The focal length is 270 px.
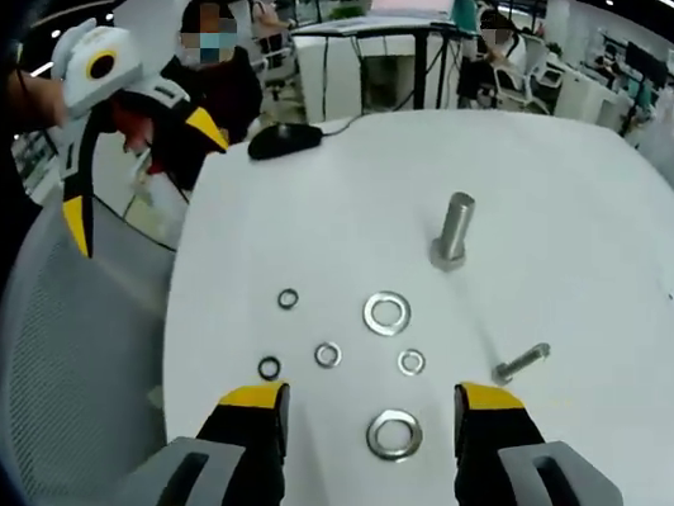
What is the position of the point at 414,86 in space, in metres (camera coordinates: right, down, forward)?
(0.216, -0.492, 0.659)

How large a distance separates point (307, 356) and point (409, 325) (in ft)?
0.251

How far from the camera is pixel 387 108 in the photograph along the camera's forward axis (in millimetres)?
2031

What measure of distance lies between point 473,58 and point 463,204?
222.5 centimetres

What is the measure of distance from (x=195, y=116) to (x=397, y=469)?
0.301 meters

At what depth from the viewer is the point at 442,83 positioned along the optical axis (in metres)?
1.500

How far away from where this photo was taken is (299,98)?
2.291 metres

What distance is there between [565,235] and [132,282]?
457mm

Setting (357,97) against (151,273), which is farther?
(357,97)

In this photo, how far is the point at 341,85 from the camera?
1.531 meters

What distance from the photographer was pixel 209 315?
20.8 cm

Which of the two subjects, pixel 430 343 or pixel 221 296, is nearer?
pixel 430 343

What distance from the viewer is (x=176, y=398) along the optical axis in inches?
6.41

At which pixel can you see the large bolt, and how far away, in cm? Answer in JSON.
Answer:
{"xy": [454, 228], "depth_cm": 18.0}

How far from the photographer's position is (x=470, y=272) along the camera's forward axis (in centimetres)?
20.5

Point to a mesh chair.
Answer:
(85, 341)

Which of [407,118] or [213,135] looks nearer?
[213,135]

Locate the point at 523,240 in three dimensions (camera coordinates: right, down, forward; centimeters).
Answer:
(18.3, -1.5, 22.0)

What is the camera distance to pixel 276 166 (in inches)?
13.30
